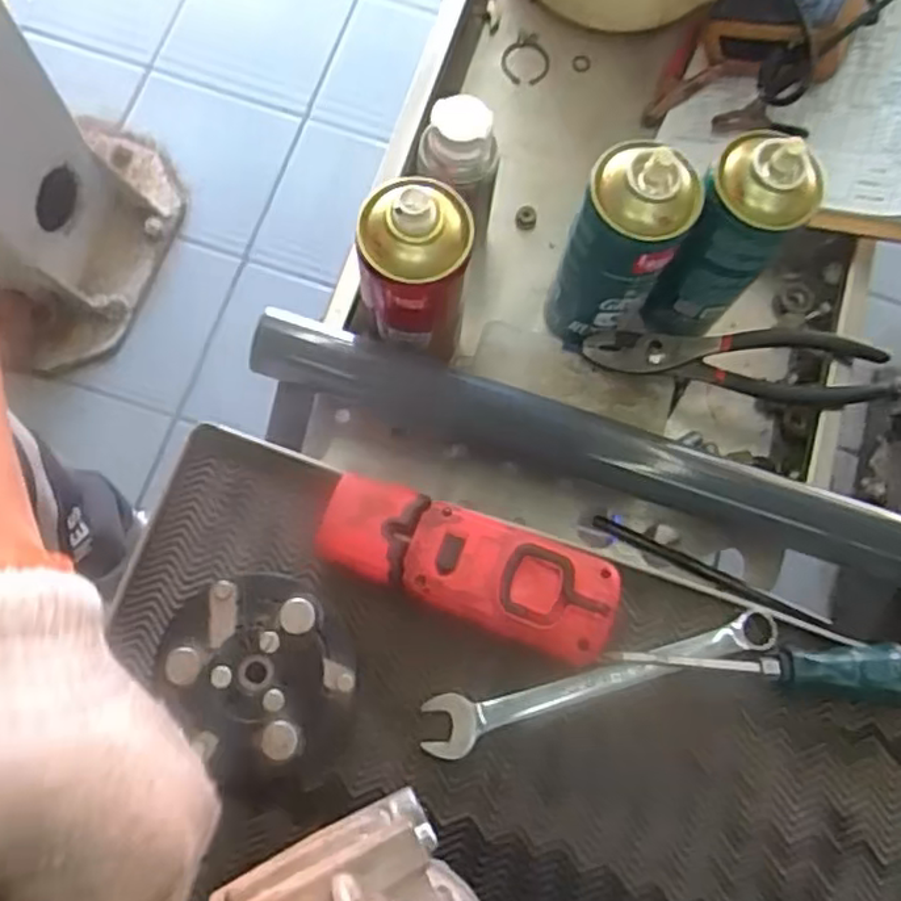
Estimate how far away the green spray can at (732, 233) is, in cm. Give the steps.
Edge pixels: (805, 141), (643, 322)
Real span parallel to the image plane ~ 15.2 cm
Span in the image = sqrt((805 - 643)**2 + (322 - 141)**2) = 243 px
Focal length ~ 810 px
Distance from the camera = focal length * real span / span in the image = 810 * 15.2 / 243 = 50.7 cm
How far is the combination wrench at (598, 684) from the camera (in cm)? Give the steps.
Edge pixels: (420, 745), (772, 648)
Real span parallel to the image plane ~ 19.8 cm
Span in the image = sqrt((772 - 420)**2 + (745 - 648)**2) = 365 px
Distance from the camera = focal length * real span / span in the image = 810 * 19.8 / 365 = 43.9 cm
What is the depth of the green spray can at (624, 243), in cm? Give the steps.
Edge pixels: (651, 140), (575, 347)
Real span parallel to the image plane ~ 13.4 cm
Span in the image = sqrt((651 - 575)**2 + (347 - 140)**2) = 221 px
Distance from the camera = focal length * real span / span in the image = 810 * 13.4 / 221 = 49.1 cm
